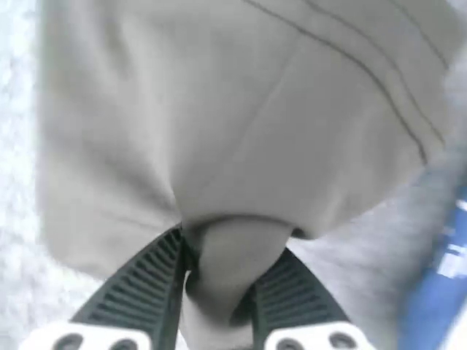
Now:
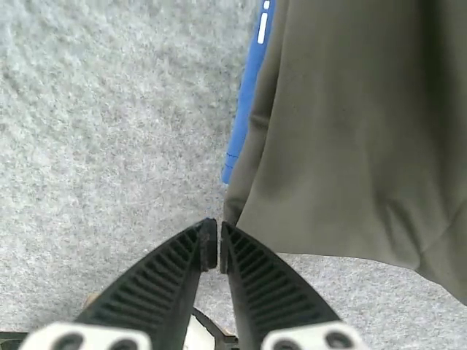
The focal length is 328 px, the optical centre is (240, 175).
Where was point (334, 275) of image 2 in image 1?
out of view
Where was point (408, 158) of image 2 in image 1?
out of view
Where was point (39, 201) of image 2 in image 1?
out of view
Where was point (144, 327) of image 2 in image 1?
on the gripper
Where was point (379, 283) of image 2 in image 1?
out of view
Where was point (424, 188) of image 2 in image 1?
out of view
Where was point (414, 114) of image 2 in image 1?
out of view
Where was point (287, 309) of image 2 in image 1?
on the gripper
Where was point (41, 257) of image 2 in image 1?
out of view
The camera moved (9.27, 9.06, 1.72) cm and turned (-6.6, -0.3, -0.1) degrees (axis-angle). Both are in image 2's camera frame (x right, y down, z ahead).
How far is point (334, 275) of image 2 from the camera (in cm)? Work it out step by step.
Match in image 1: out of view, so can't triangulate
Estimated depth ≈ 24.9 cm
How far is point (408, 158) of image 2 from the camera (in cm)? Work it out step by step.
Match in image 1: out of view, so can't triangulate
Estimated depth ≈ 14.6 cm
